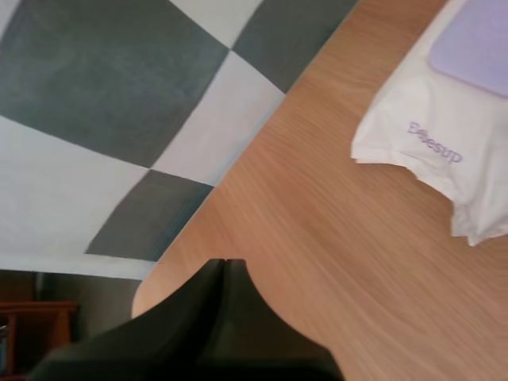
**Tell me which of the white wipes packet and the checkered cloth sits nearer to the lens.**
The white wipes packet, by the look of it.

